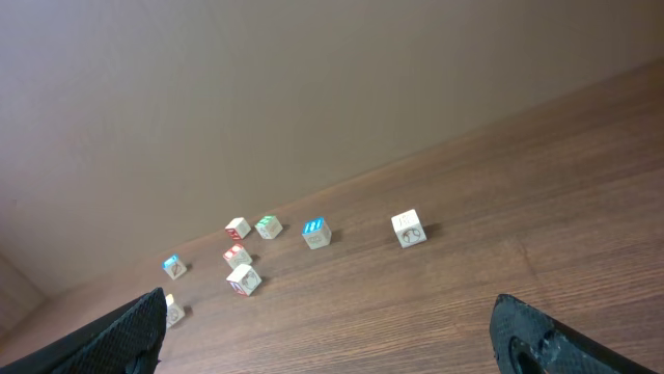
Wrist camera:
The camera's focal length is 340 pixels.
Out of the spot at pixel (x=211, y=318) and the spot at pixel (x=247, y=70), which is closer in? -> The spot at pixel (x=211, y=318), I think.
Tell which is farther away: the spot at pixel (x=521, y=266) or the spot at pixel (x=67, y=27). -> The spot at pixel (x=67, y=27) is farther.
ok so the spot at pixel (x=366, y=167) and the spot at pixel (x=463, y=153), which one is further away from the camera in this shot -> Farther: the spot at pixel (x=366, y=167)
From the camera, how far is the spot at pixel (x=231, y=80) (centimeters)? -> Roughly 58.3 cm from the viewpoint.
How much is the distance from the spot at pixel (x=67, y=27) to the spot at pixel (x=463, y=153) (centimeters)? -> Just about 69.2 cm.
How far is the spot at pixel (x=211, y=318) from the spot at pixel (x=231, y=80) (centimeters)? -> My estimate is 38.5 cm.
